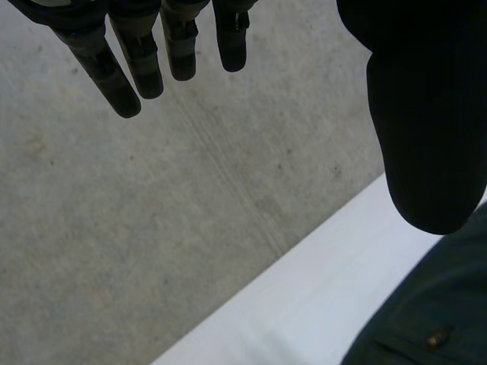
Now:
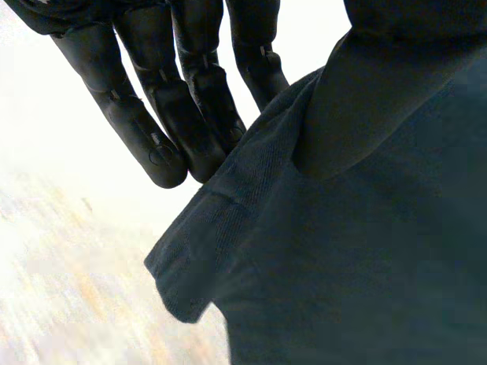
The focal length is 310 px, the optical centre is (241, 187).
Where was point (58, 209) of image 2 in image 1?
out of view
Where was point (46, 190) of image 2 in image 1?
out of view
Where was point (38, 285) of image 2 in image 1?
out of view
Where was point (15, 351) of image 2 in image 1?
out of view
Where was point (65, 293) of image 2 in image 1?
out of view
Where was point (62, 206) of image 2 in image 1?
out of view
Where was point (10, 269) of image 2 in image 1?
out of view
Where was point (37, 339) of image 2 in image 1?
out of view
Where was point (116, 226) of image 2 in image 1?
out of view
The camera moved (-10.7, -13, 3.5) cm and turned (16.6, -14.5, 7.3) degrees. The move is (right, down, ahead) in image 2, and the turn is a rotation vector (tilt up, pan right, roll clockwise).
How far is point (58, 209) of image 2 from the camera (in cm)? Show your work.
In image 1: out of view, so can't triangulate
Depth by eye ≈ 72.6 cm
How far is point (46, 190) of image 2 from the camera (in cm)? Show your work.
In image 1: out of view, so can't triangulate
Depth by eye ≈ 73.7 cm
